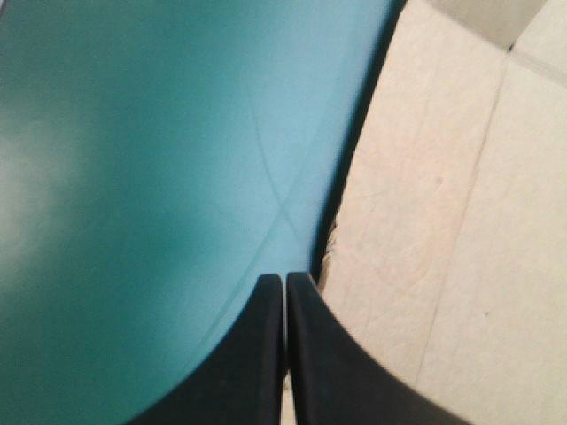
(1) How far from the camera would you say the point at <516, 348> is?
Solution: 339 mm, roughly.
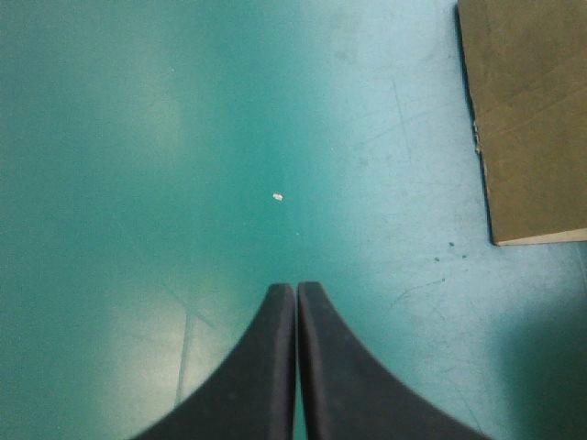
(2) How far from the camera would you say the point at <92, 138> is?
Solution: 352 mm, roughly.
